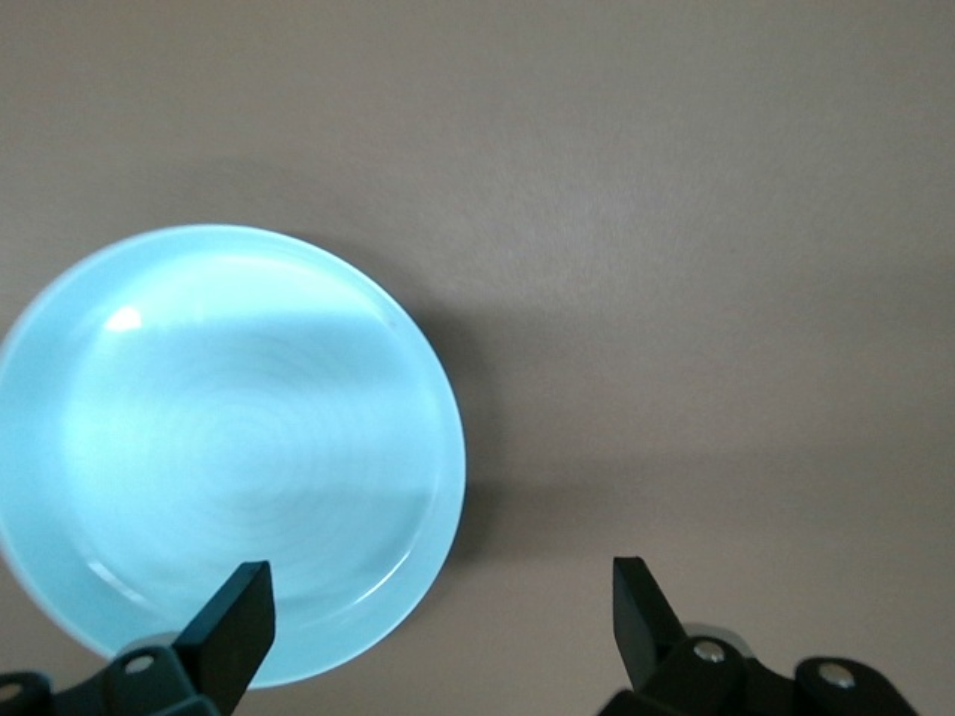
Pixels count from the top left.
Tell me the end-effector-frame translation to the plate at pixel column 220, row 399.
9.7 cm to the left, 3.5 cm up, 8.0 cm forward
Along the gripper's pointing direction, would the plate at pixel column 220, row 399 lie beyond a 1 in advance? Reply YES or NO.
YES
